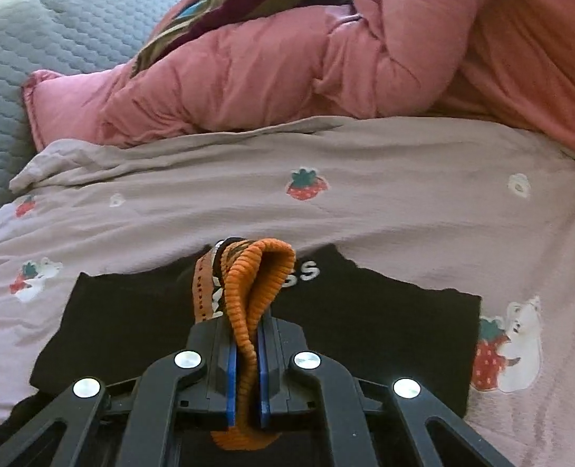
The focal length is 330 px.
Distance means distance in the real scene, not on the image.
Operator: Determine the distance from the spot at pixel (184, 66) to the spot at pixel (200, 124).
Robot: 10.8 centimetres.
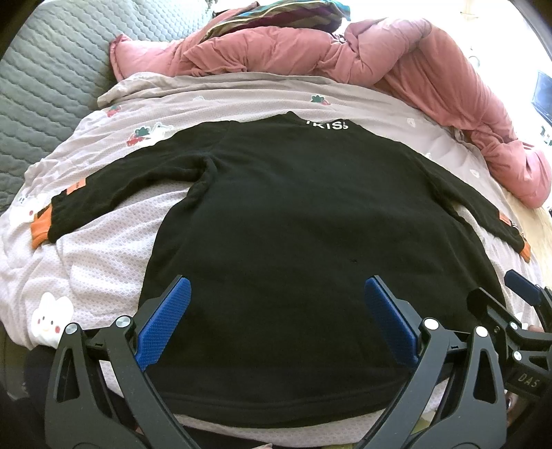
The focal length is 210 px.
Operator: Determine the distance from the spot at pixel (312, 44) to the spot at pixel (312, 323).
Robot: 68.2 centimetres.
